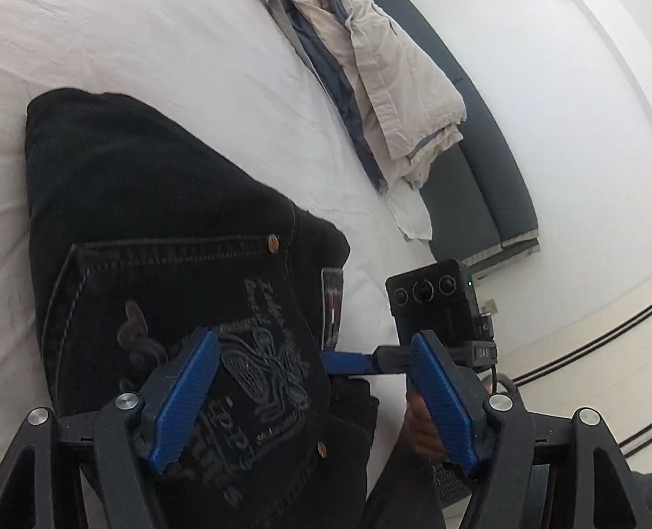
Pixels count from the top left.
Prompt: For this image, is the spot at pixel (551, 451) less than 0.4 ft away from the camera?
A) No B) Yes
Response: B

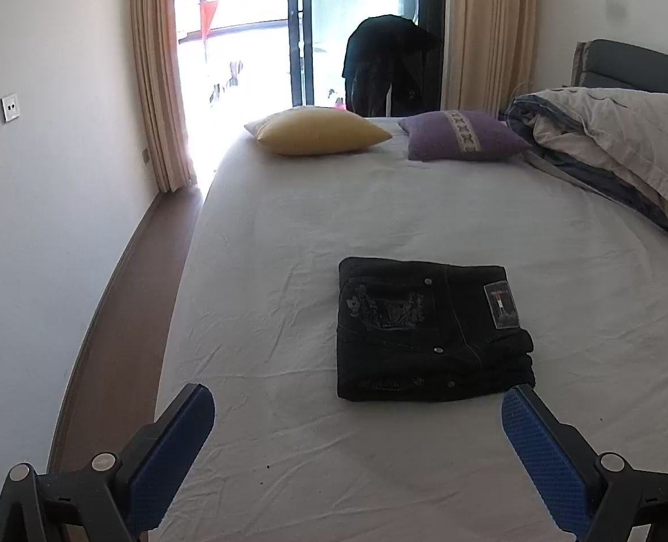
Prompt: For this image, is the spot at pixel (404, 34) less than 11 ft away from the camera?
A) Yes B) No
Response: A

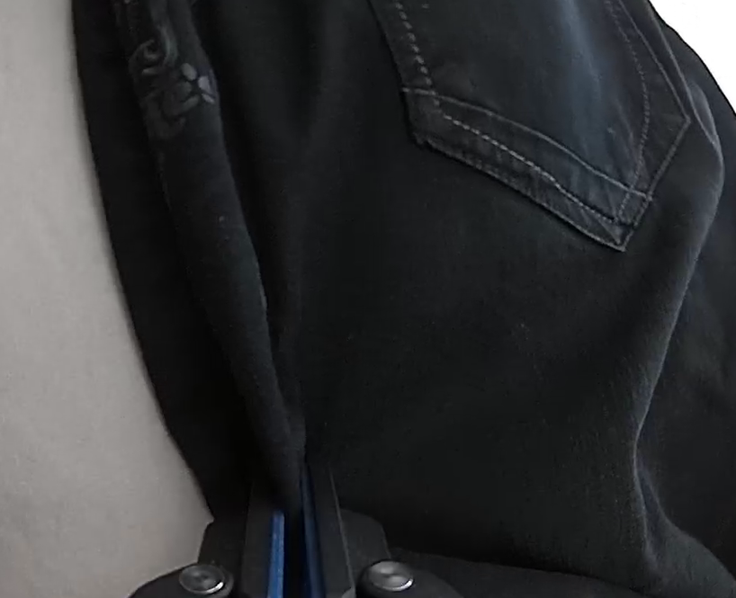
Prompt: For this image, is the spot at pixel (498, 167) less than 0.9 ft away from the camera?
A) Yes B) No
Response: A

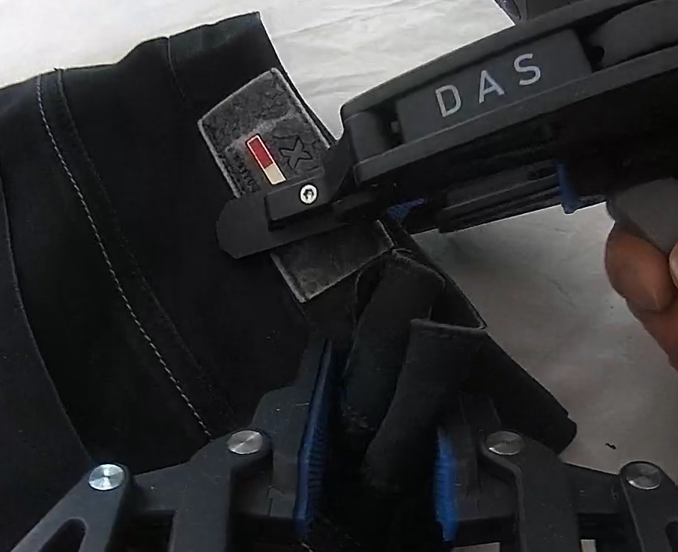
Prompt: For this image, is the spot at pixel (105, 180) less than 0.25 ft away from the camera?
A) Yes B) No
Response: B

